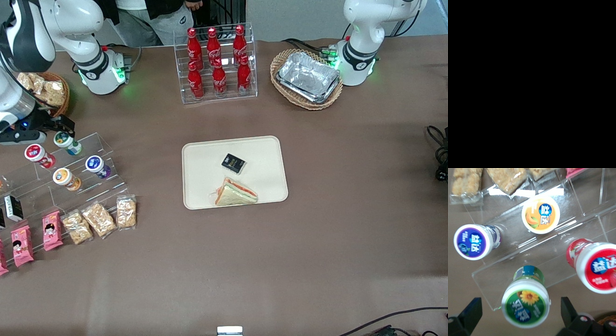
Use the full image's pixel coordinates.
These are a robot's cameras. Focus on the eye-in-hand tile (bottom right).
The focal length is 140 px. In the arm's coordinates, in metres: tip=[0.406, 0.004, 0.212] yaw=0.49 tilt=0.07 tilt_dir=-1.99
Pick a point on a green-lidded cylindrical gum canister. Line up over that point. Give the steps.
Green-lidded cylindrical gum canister: at (526, 303)
Where the gripper would land: (522, 298)
Offset right in the image ≈ 0.005 m
Offset up in the image ≈ -0.001 m
Image right, in the arm's axes = (cos(yaw), sin(yaw)) = (cos(0.49), sin(0.49)) = (0.882, 0.471)
Image up, in the arm's axes = (-sin(yaw), cos(yaw)) = (-0.471, 0.882)
Move = offset right * image right + offset up * image up = 0.005 * (0.882, 0.471) + (-0.001) * (-0.471, 0.882) = (0.005, 0.001) m
Goal = tip + move = (0.406, 0.004) + (0.005, 0.001) = (0.411, 0.005) m
Distance to move = sqrt(0.005^2 + 0.001^2) = 0.005 m
Already lined up (within 0.02 m)? 0.005 < 0.02, so yes
